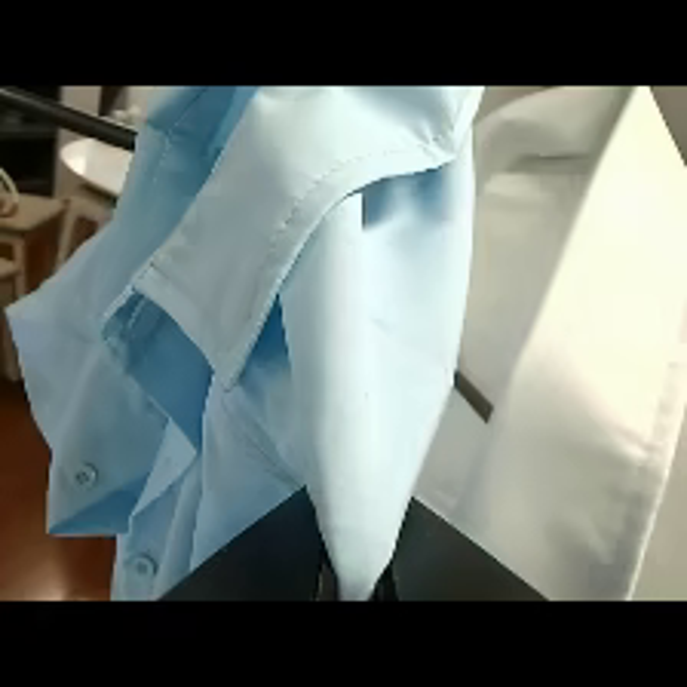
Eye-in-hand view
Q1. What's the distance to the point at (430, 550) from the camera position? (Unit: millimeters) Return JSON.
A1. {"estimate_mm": 118}

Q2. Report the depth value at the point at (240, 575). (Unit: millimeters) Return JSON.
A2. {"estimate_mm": 108}

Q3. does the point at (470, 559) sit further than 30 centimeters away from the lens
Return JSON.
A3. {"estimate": false}

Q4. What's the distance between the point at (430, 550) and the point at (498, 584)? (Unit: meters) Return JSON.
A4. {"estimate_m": 0.014}

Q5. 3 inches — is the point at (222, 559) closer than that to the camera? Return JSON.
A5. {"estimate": false}

